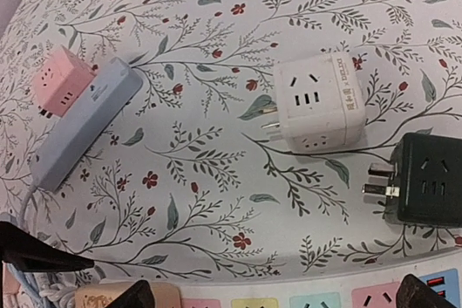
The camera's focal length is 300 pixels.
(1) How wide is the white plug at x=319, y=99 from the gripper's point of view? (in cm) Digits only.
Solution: 5.5
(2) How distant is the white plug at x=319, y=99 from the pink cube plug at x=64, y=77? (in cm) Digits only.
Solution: 26.0
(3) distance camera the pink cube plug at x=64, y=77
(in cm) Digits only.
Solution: 25.5
